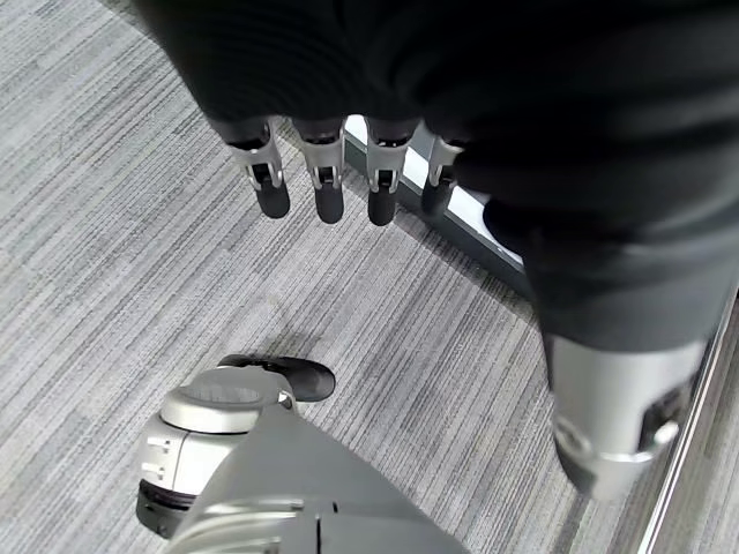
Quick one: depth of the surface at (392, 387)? 635 millimetres.
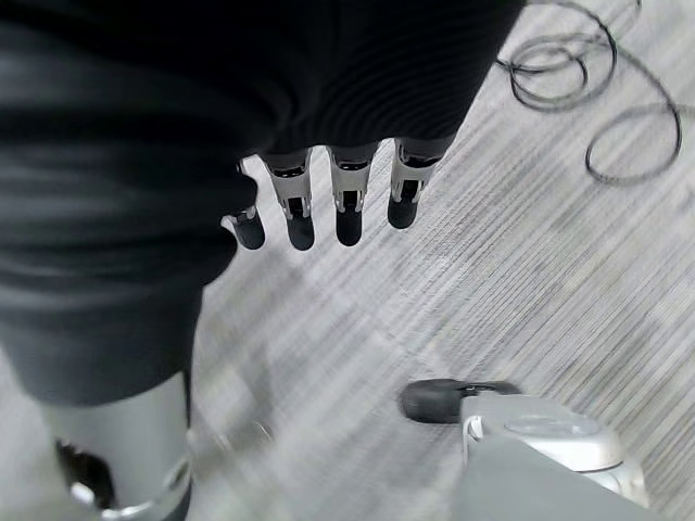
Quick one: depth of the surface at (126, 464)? 59 millimetres.
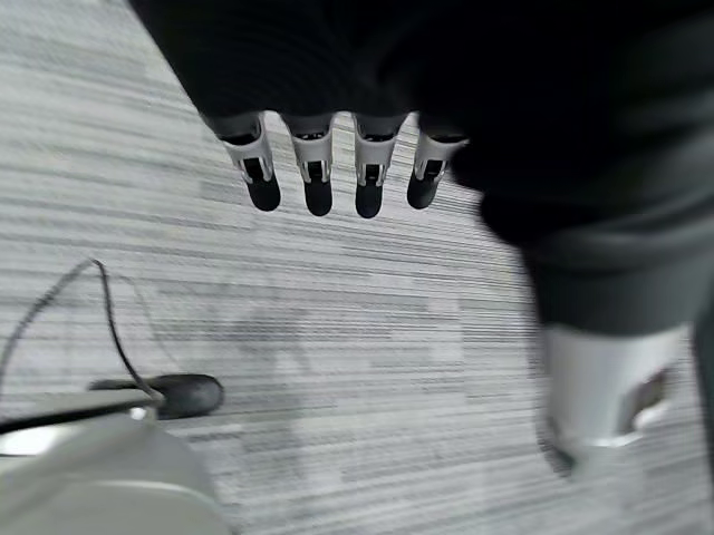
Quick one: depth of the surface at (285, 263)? 664 millimetres.
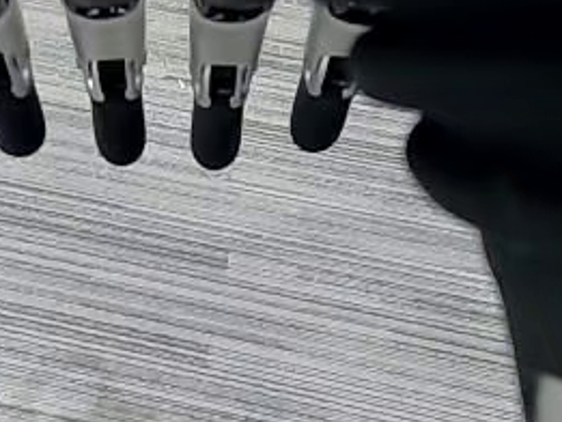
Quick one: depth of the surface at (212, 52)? 135 millimetres.
